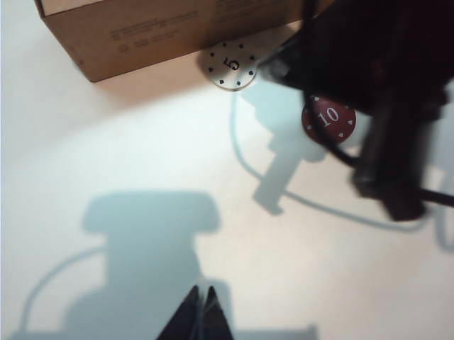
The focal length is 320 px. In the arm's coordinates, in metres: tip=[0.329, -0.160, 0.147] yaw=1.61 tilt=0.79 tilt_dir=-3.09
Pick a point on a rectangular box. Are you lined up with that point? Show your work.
Rectangular box: pixel (156, 28)
Where the gripper would land if it went straight down: (218, 281)
Offset right in the picture ~ -0.044 m
Offset up in the picture ~ 0.156 m
Picture right, in the arm's axes = (cos(yaw), sin(yaw)) = (cos(1.61), sin(1.61)) = (-0.039, 0.999)
Picture up, in the arm's axes = (-sin(yaw), cos(yaw)) = (-0.999, -0.039)
Move = offset right * picture right + offset up * picture up = -0.044 * (-0.039, 0.999) + 0.156 * (-0.999, -0.039) = (-0.154, -0.050) m
Goal = tip + move = (0.329, -0.160) + (-0.154, -0.050) = (0.175, -0.210) m
Length of the move = sqrt((-0.154)**2 + (-0.050)**2) = 0.162 m
Lined up (within 0.02 m)? 0.162 >= 0.02, so no
